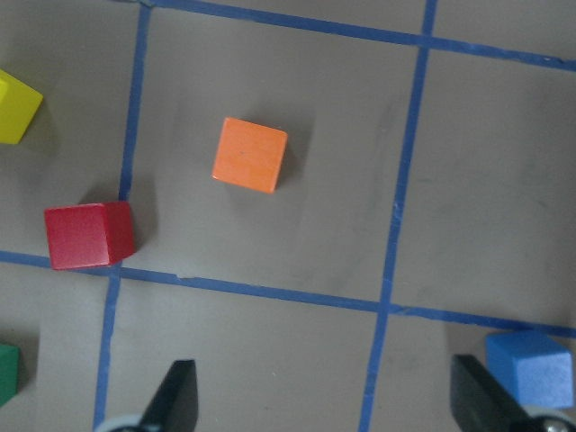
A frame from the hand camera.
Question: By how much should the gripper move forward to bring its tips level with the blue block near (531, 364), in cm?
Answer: about 17 cm

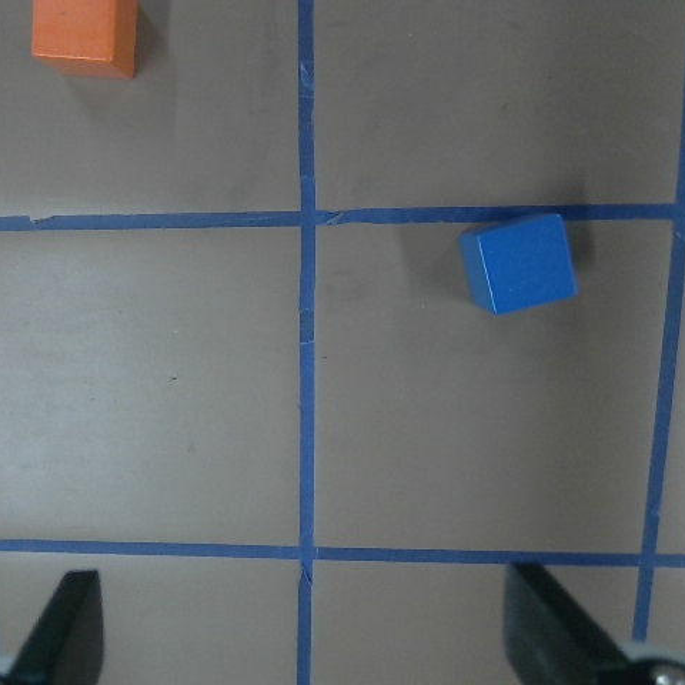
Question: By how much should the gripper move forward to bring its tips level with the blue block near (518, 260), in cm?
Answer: about 24 cm

